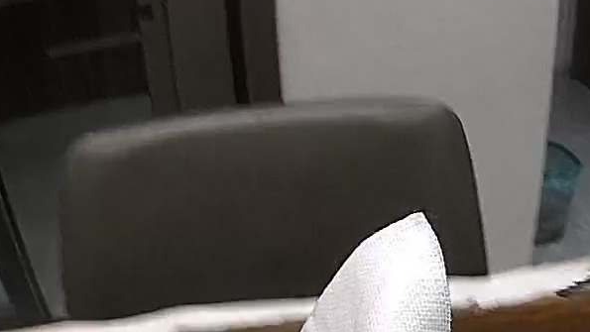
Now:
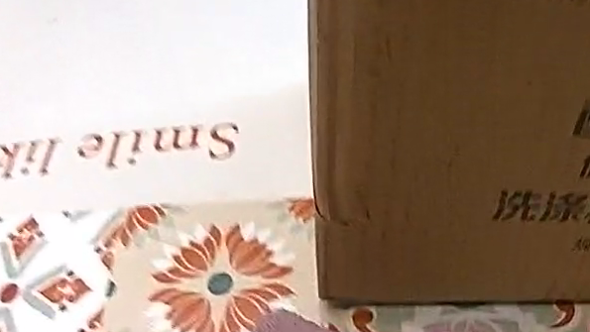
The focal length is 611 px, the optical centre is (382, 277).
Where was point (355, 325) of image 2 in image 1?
out of view
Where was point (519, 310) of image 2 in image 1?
out of view
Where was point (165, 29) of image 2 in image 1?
out of view
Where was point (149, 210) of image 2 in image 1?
out of view
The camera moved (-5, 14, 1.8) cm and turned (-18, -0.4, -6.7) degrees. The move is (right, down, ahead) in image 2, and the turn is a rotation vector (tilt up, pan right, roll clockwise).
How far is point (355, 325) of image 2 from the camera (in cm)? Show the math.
In image 1: out of view, so can't triangulate
Estimated depth: about 21.5 cm
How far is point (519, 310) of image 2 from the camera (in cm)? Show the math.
In image 1: out of view, so can't triangulate
Estimated depth: about 22.4 cm
